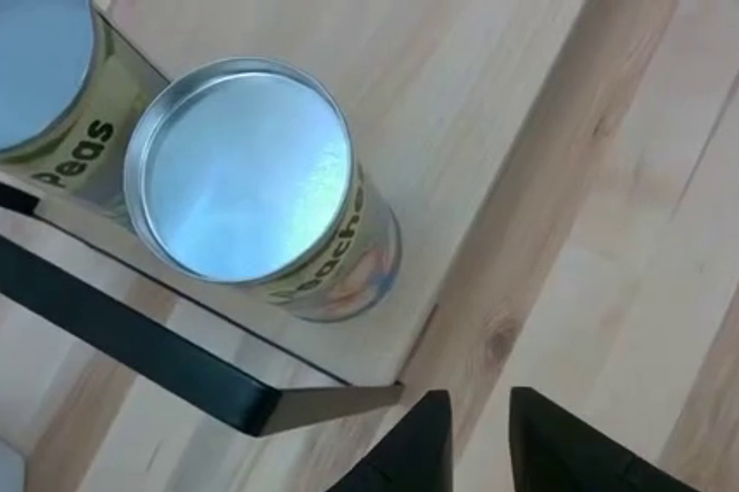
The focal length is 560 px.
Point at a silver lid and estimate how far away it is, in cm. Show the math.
Pixel: (239, 161)
Endpoints: (126, 170), (351, 170)
Span in the image = 351 − 126 = 225 px
Actual span ≈ 6.7 cm
Depth = focal length × actual span ÷ span in the image = 560 × 6.7 ÷ 225 = 16.7 cm
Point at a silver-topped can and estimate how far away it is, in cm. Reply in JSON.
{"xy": [25, 85], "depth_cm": 17.2}
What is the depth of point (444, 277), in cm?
24.9
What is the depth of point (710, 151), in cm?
29.0
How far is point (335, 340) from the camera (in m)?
0.249
